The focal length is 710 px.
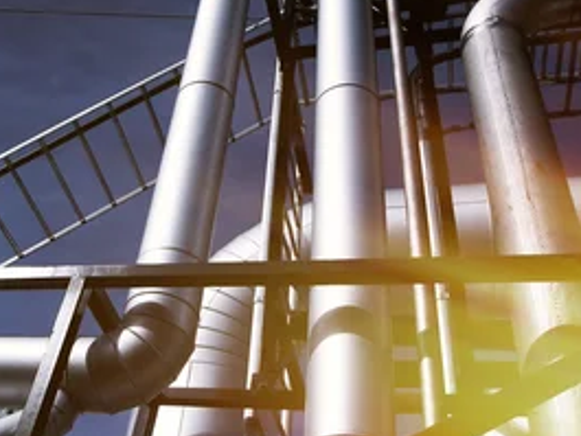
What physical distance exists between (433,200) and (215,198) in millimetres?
1780

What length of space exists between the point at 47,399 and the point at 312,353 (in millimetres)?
1615

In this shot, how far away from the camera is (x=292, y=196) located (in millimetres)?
7175

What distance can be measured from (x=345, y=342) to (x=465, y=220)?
388cm

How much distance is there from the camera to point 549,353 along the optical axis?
9.65 ft

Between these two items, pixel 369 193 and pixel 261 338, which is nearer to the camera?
pixel 369 193

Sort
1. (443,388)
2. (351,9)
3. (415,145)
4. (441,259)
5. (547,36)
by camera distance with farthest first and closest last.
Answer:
(547,36) > (351,9) > (415,145) > (443,388) > (441,259)

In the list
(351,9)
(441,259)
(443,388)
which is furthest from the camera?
(351,9)

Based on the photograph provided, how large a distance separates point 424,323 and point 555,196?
99cm

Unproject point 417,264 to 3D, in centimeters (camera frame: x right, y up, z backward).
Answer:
(44, -16, -249)

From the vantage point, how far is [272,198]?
5.78 metres

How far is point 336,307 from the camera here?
12.6ft

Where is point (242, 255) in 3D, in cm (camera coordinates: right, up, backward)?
(-51, -39, -736)

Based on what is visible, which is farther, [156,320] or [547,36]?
[547,36]

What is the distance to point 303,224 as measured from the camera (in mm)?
7440

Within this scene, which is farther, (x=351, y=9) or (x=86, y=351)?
(x=351, y=9)

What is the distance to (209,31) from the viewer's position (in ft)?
19.3

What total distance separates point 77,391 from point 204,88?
8.38 ft

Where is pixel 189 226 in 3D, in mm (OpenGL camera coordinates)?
(-654, -59, -4522)

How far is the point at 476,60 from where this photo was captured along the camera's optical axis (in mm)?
4982

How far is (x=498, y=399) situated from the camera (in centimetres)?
217

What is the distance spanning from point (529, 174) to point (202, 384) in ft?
11.7

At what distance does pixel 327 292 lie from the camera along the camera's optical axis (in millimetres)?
3918
